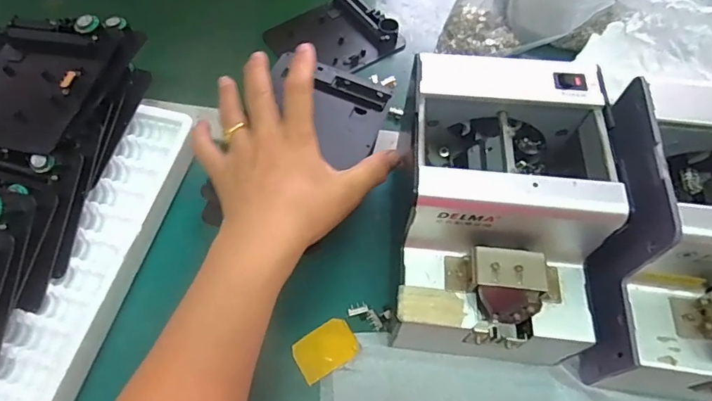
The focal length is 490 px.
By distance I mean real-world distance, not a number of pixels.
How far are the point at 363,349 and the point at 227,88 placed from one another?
0.775ft

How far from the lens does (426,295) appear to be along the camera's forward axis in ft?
1.106

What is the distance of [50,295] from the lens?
15.02 inches

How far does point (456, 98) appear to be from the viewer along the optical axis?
0.345 metres

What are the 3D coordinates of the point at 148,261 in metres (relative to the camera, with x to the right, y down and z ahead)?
(-0.186, 0.054, 0.427)

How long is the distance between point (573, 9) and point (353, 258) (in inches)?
13.37

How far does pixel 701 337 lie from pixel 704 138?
0.128 metres

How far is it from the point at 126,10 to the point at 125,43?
0.191 m

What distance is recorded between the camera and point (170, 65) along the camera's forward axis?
53.9 cm

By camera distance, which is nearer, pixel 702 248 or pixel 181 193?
pixel 702 248

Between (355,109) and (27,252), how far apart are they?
0.931ft

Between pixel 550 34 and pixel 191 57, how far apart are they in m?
0.400

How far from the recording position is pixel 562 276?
1.146 feet

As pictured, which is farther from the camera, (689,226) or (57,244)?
(57,244)

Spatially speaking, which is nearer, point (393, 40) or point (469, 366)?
point (469, 366)

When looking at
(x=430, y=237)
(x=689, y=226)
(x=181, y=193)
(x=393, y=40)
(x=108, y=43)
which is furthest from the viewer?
(x=393, y=40)

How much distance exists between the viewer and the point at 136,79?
0.455m

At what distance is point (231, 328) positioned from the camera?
282 millimetres

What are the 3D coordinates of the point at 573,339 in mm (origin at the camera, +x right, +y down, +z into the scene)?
(138, 88, 335)

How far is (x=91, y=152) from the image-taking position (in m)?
0.394

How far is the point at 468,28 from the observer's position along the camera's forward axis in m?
0.563

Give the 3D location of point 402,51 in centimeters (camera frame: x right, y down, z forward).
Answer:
(5.1, -17.2, 56.4)

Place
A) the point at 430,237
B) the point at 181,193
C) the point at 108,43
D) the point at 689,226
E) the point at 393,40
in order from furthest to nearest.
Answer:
1. the point at 393,40
2. the point at 181,193
3. the point at 108,43
4. the point at 430,237
5. the point at 689,226
